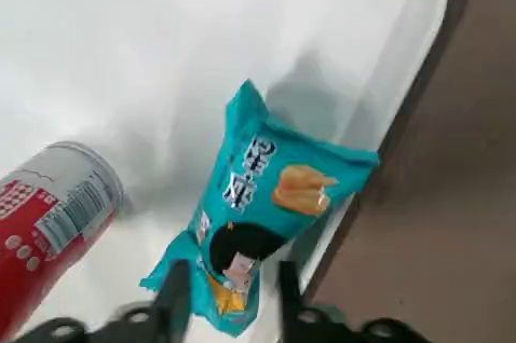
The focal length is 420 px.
The hand is nearer to either the white tray near (x=99, y=8) or the teal chips bag near (x=276, y=180), and that one is the teal chips bag.
